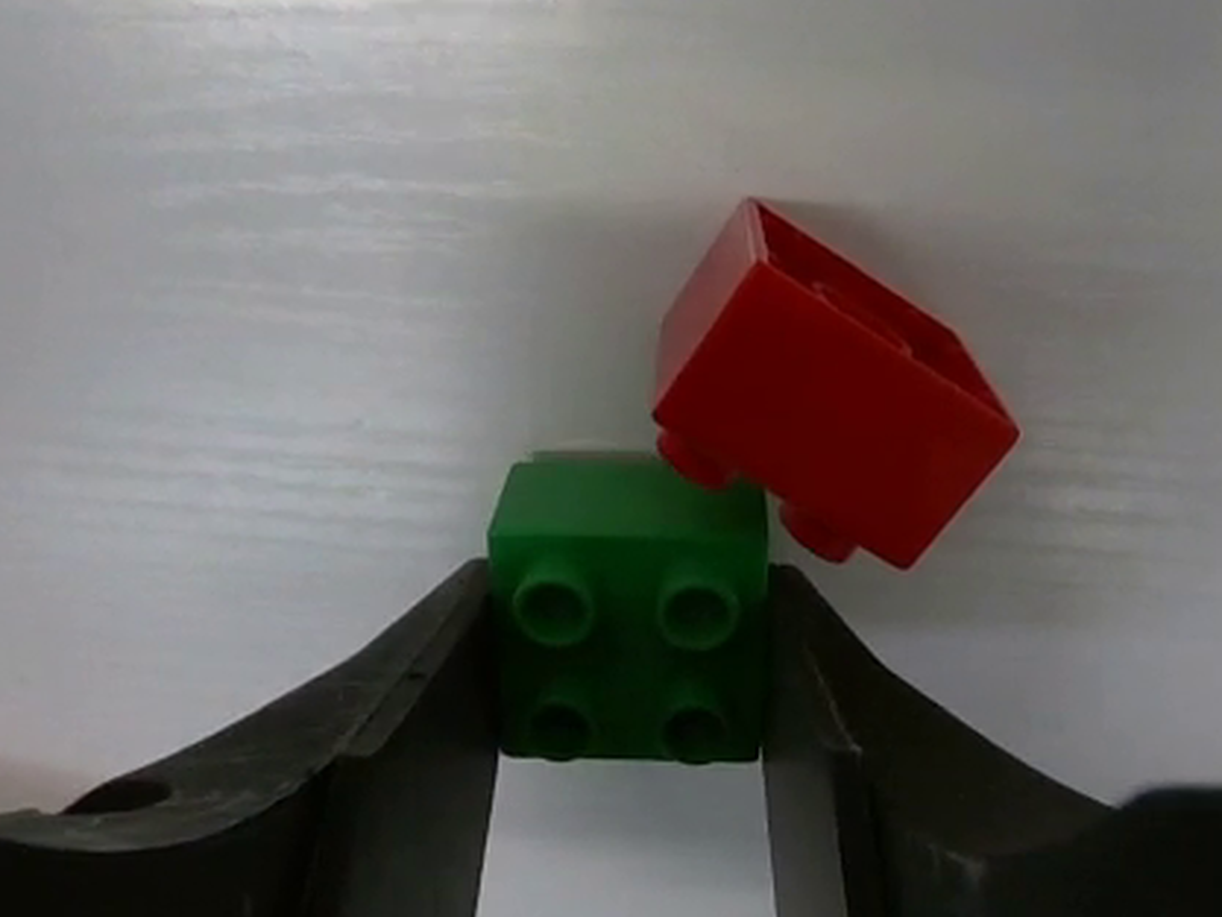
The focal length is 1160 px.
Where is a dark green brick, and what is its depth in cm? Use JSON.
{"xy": [628, 569], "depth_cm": 12.9}
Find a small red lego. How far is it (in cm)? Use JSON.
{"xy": [810, 382], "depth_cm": 11.0}
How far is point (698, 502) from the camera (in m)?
0.134
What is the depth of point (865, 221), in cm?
13.5
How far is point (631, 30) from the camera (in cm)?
12.7
